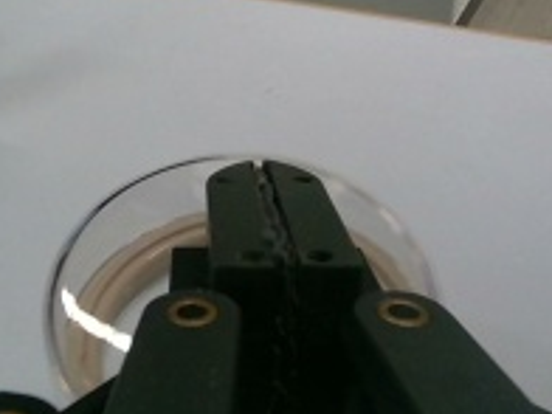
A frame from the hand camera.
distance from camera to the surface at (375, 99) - 37.3 cm
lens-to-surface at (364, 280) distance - 8.7 cm
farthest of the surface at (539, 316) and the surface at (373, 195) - the surface at (373, 195)
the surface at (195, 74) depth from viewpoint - 40.6 cm
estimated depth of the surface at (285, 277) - 8.2 cm
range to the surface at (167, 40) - 44.8 cm
